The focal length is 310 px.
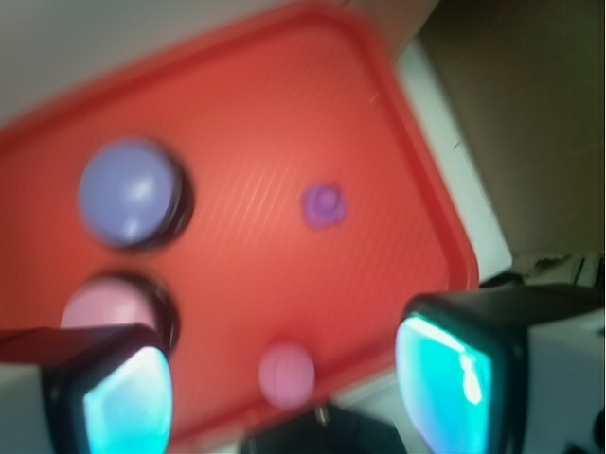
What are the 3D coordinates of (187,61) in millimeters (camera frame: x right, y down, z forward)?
(-82, -138, 247)

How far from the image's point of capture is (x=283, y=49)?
255 mm

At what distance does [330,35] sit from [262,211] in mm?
161

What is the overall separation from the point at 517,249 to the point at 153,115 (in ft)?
1.062

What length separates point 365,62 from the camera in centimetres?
25.5

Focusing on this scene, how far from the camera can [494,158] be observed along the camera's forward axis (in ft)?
0.801

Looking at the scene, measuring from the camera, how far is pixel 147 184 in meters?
0.214

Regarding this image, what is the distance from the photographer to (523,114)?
0.674 feet

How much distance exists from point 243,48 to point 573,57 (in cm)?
22.9

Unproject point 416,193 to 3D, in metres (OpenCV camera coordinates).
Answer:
(0.106, -0.031, 0.255)

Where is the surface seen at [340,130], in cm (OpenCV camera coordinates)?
(4.3, -8.3, 25.5)

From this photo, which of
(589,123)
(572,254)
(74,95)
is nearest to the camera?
(589,123)

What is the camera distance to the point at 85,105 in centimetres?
24.1

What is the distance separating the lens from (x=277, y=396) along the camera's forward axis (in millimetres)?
208

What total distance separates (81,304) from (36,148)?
0.141 m

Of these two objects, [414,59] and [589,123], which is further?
[414,59]

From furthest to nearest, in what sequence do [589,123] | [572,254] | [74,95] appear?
1. [74,95]
2. [572,254]
3. [589,123]

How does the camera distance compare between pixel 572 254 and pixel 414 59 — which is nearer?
pixel 572 254

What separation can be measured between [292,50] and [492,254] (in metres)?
0.244

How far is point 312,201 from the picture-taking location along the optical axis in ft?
0.772

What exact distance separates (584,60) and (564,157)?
6.3cm

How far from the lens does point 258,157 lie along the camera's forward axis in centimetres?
25.0
